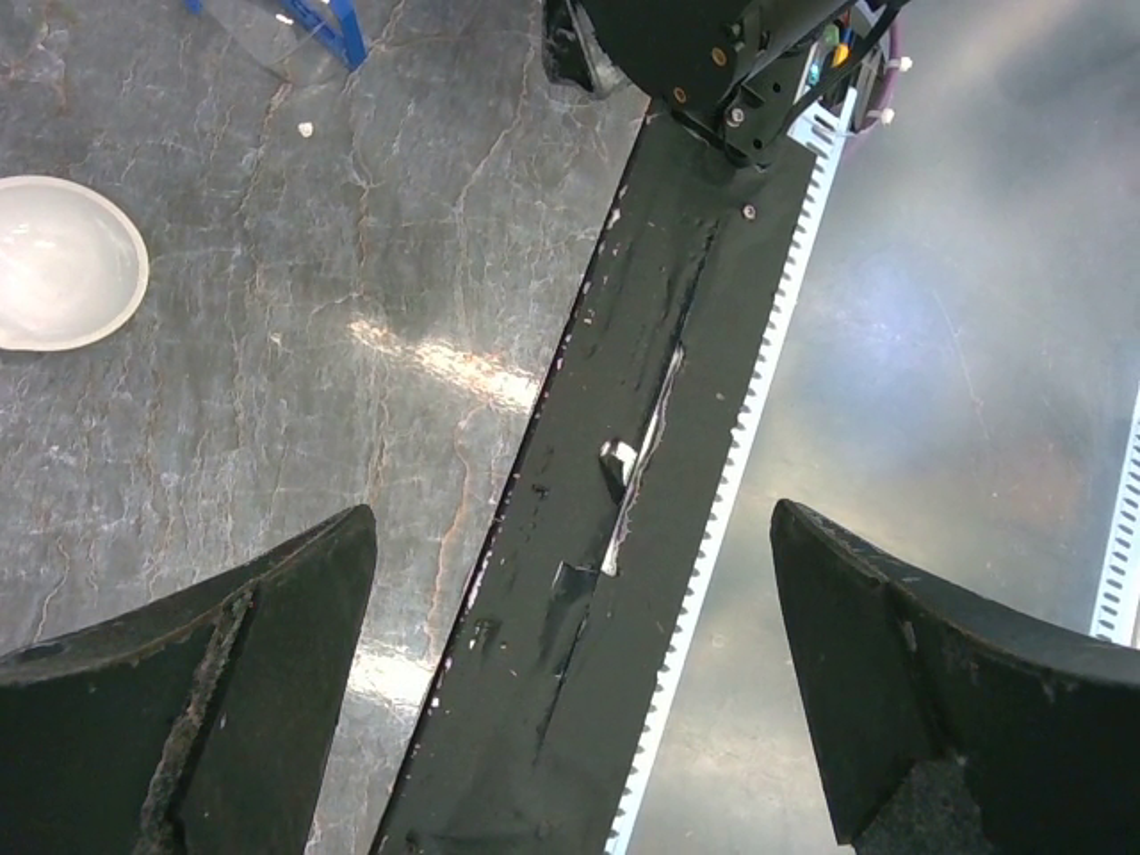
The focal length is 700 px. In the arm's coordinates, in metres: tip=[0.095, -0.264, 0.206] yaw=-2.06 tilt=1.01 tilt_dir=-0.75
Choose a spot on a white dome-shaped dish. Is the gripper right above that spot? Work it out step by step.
White dome-shaped dish: at (73, 253)
Going straight down, the gripper lands at: (423, 500)
Offset right in the picture: about -0.139 m
Offset up in the picture: about 0.098 m
Picture right, in the arm's axes = (cos(yaw), sin(yaw)) = (cos(-2.06), sin(-2.06)) = (-0.470, -0.883)
Picture up, in the arm's axes = (-sin(yaw), cos(yaw)) = (0.883, -0.470)
Move = offset right * picture right + offset up * picture up = -0.139 * (-0.470, -0.883) + 0.098 * (0.883, -0.470) = (0.152, 0.077) m
Goal = tip + move = (0.095, -0.264) + (0.152, 0.077) = (0.247, -0.187) m
Distance to move = sqrt(0.152^2 + 0.077^2) = 0.170 m
Lined up (within 0.02 m)? 0.170 >= 0.02, so no
